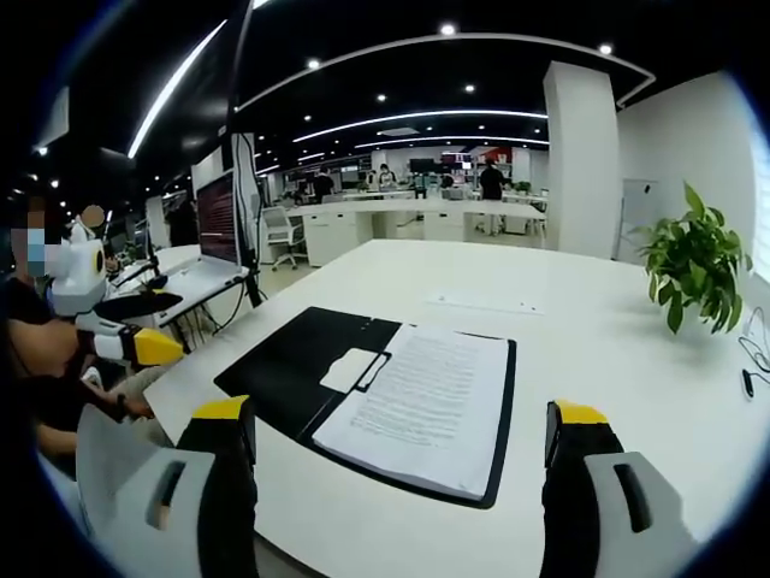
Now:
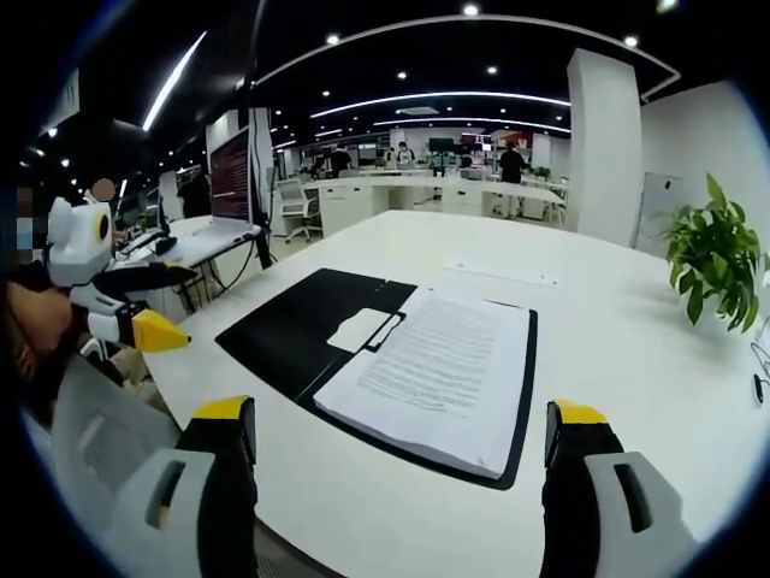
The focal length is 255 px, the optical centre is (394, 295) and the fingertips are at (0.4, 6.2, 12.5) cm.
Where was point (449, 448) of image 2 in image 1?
[434, 476]
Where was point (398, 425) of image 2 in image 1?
[389, 458]
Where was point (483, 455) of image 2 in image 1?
[463, 481]
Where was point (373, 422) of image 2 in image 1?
[366, 456]
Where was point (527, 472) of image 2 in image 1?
[506, 493]
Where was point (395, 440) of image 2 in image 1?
[386, 471]
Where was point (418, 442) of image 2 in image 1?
[406, 472]
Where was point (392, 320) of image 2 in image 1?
[379, 360]
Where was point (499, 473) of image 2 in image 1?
[480, 495]
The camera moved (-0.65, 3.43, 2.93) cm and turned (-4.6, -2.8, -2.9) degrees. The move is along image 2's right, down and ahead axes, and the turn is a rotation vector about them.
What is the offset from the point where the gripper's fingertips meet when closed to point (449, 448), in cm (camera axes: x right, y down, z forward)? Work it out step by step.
In image 1: (434, 476)
Lens distortion: too large to triangulate
Depth ≈ 20.1 cm
Right of the camera ≈ 5.0 cm
Down from the camera ≈ 14.1 cm
Offset = (right, down, depth) - fingertips = (5.0, 14.1, 20.1) - (0.4, 6.2, 12.5) = (4.6, 7.9, 7.6) cm
Would closing now pinch that exact spot? no
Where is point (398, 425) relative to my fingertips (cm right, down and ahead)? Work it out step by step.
In image 1: (389, 458)
Lens distortion: too large to triangulate
Depth ≈ 22.9 cm
Right of the camera ≈ 0.4 cm
Down from the camera ≈ 12.9 cm
Offset = (right, down, depth) - fingertips = (0.4, 12.9, 22.9) - (0.4, 6.2, 12.5) = (0.0, 6.7, 10.4) cm
Would closing now pinch that exact spot? no
